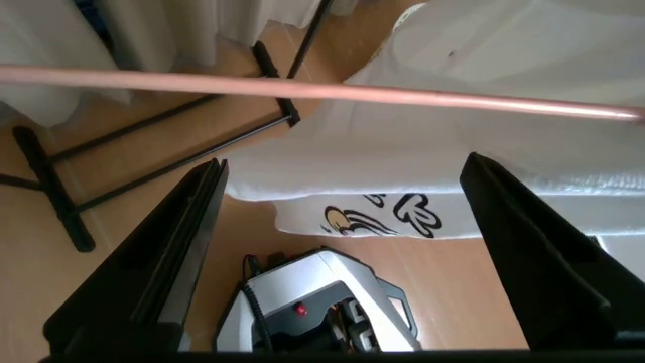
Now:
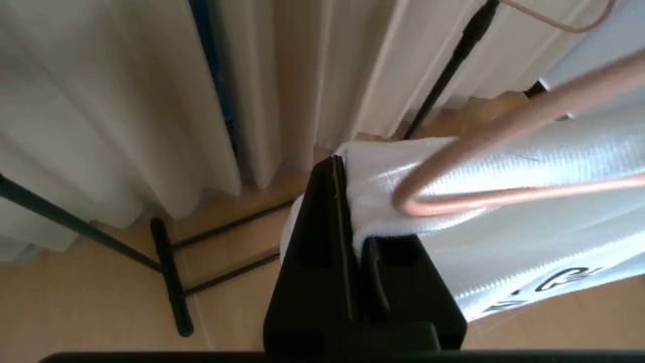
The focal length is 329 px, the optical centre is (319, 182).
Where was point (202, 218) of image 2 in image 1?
[84, 123]
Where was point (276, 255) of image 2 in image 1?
[186, 160]
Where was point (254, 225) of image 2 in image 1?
[152, 130]
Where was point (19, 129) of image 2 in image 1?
out of view
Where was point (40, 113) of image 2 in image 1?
out of view
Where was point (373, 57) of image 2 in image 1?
out of view
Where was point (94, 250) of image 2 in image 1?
out of view
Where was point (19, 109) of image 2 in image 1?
out of view
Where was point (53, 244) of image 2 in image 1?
out of view
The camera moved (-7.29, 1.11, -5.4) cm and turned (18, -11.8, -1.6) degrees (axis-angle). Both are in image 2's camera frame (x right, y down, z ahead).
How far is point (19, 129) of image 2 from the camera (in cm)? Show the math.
In image 1: out of view, so can't triangulate
Depth by eye ≈ 57.5 cm
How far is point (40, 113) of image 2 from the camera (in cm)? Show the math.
In image 1: out of view, so can't triangulate
Depth by eye ≈ 57.3 cm
